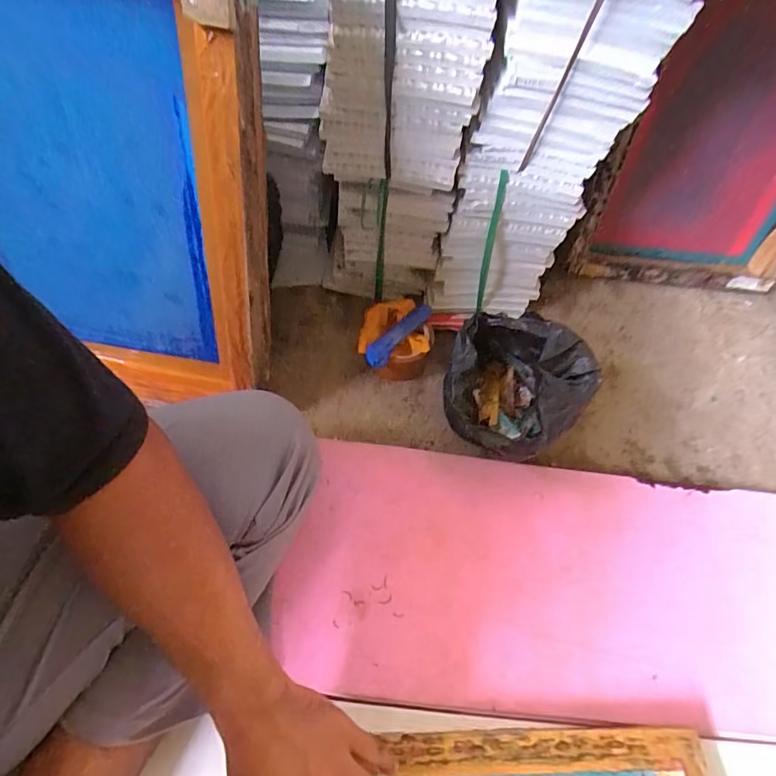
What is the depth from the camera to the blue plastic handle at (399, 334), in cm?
65.4
